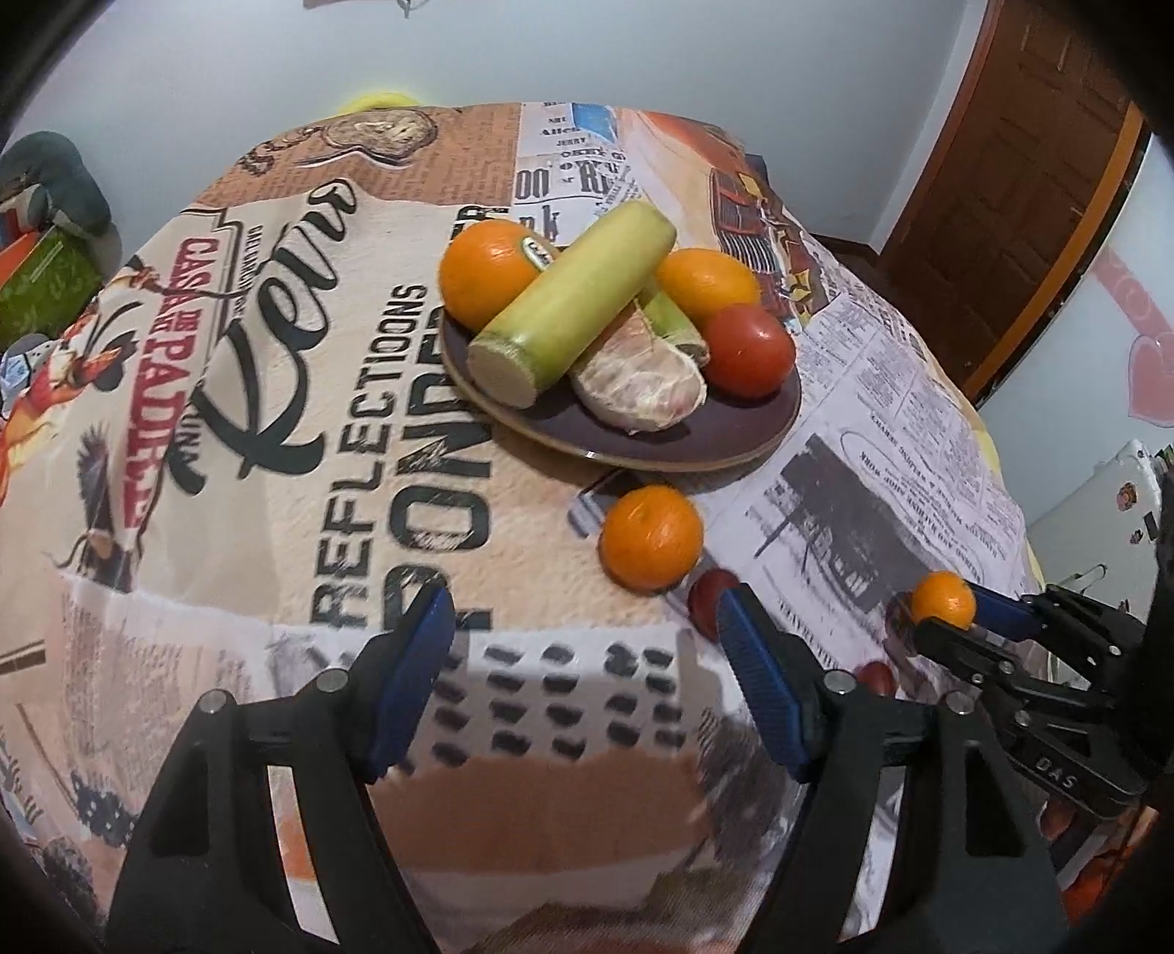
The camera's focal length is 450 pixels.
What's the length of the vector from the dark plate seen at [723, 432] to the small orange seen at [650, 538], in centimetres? That's roughly 8.0 cm.
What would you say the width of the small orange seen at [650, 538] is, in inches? Just about 1.5 in.
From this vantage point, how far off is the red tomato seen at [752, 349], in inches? About 7.8 in.
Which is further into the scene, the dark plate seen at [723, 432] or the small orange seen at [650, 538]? The dark plate, it's more distant.
